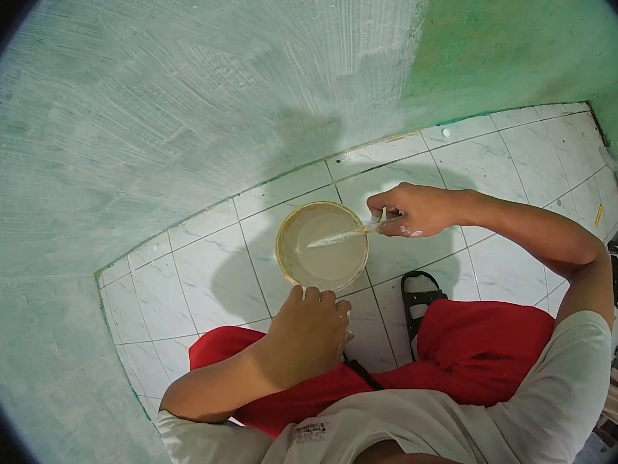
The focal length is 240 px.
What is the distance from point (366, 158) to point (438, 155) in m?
0.214

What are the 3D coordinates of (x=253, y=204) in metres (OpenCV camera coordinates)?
(-0.164, -0.081, 0.682)

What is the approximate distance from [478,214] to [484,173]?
478 millimetres

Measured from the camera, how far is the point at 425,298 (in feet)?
1.732

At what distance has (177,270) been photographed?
0.727 m

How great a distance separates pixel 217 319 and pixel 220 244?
244 mm

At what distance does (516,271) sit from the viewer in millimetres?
511

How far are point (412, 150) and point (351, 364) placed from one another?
573 mm

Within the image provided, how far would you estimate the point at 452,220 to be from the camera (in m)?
0.253

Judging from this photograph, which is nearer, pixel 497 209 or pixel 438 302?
pixel 497 209

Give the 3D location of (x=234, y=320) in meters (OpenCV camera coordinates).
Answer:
(-0.238, 0.277, 0.685)

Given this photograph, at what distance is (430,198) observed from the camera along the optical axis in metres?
0.274

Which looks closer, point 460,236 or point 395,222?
point 395,222

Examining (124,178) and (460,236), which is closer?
(124,178)

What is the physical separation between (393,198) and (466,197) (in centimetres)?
10.1

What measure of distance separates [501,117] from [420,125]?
0.361 m

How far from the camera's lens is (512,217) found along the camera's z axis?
8.00 inches

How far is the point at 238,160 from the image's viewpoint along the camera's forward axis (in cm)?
48.9

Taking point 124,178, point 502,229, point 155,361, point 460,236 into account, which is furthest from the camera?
point 155,361

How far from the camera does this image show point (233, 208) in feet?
2.272

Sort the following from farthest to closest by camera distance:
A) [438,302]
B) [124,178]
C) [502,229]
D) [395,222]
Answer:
[438,302] → [124,178] → [395,222] → [502,229]

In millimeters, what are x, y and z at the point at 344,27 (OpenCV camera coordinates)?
(39, -253, 211)

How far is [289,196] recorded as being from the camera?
0.657 m
